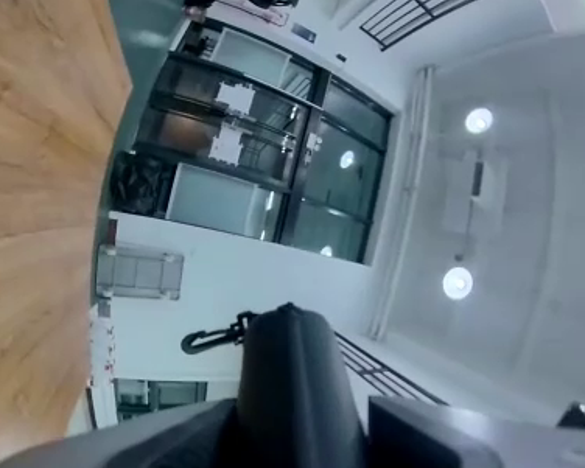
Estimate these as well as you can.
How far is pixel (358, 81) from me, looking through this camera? 3.76 m
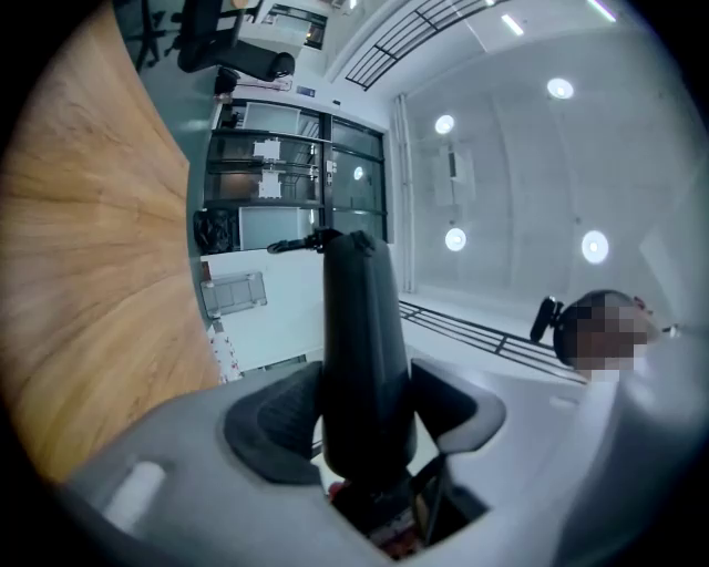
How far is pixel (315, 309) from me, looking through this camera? 3.27 m
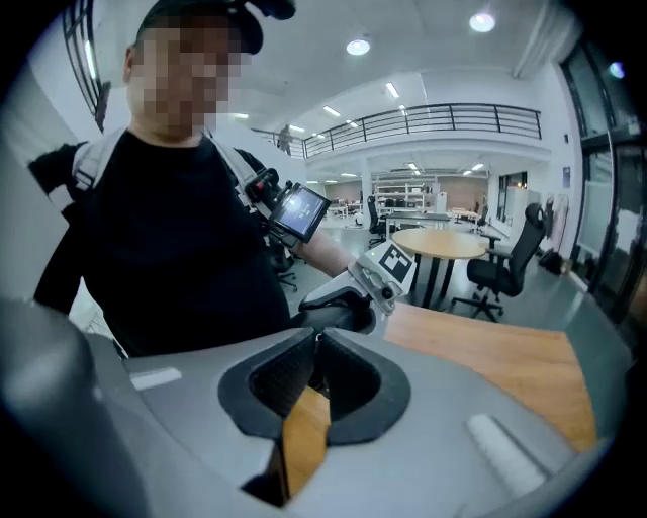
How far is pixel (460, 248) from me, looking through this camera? 1.11 m
